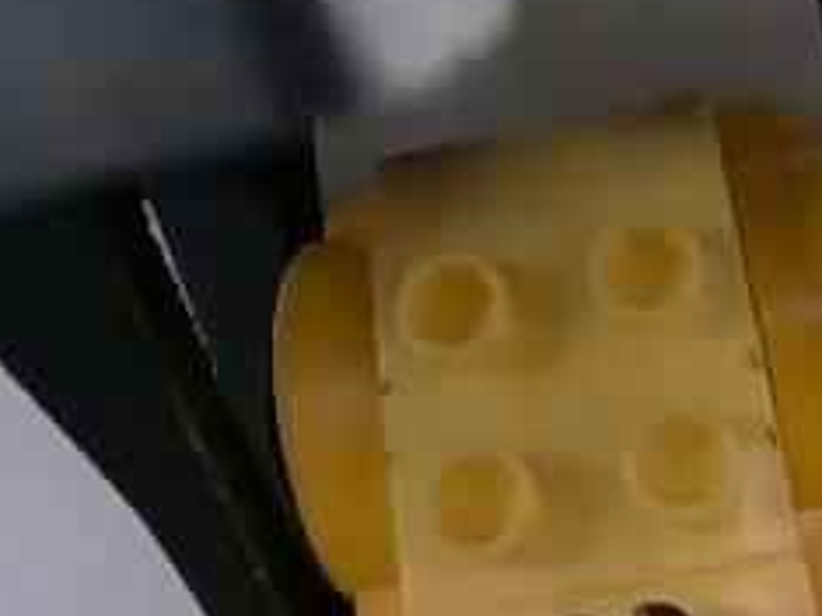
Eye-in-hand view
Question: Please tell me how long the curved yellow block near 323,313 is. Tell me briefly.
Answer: 1.2 inches.

